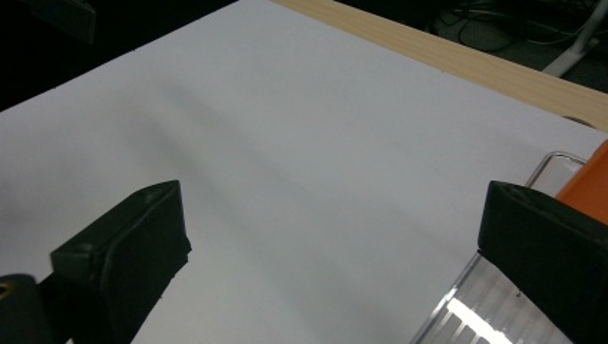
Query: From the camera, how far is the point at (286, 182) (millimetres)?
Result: 304 mm
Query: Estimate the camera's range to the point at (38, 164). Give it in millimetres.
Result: 361 mm
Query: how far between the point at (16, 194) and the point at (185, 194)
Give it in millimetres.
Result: 195 mm
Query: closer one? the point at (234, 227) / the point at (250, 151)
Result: the point at (234, 227)
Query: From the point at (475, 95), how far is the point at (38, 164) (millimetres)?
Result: 509 mm
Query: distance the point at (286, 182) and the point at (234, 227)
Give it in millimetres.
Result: 64 mm
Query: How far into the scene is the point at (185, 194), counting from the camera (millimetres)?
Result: 310 mm
